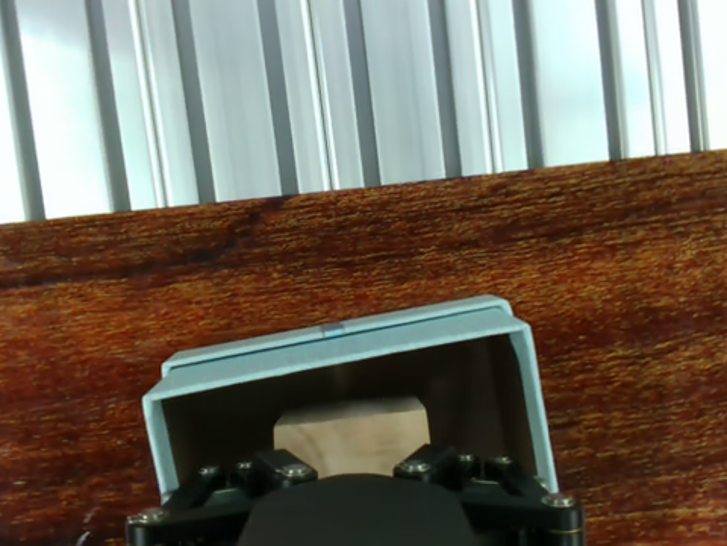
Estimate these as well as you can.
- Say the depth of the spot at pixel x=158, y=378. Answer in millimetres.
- 333 millimetres
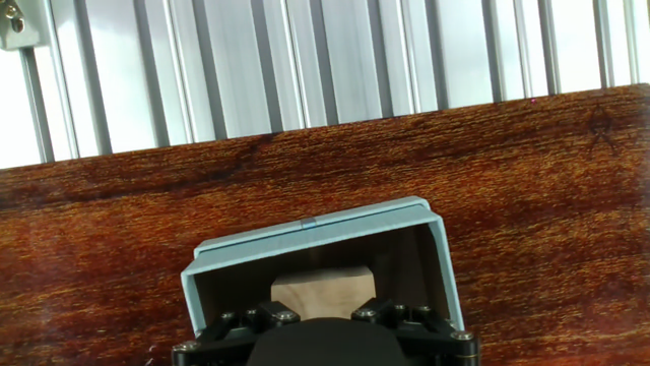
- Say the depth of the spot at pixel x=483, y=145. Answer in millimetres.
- 334 millimetres
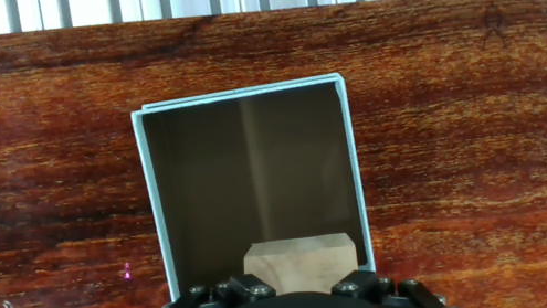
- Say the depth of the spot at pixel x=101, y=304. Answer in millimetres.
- 445 millimetres
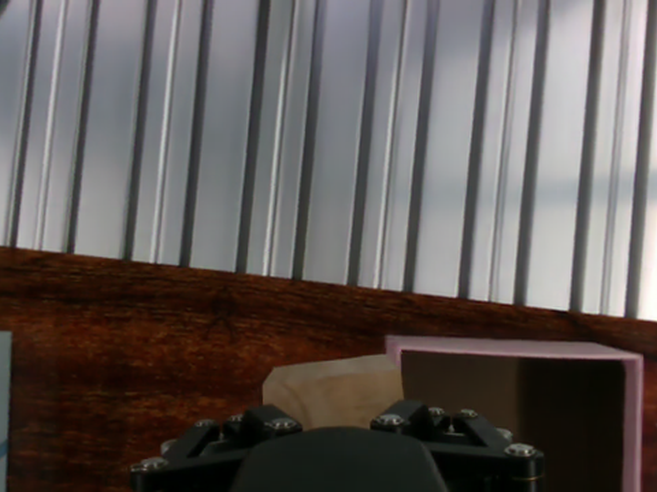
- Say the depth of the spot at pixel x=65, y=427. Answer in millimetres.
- 434 millimetres
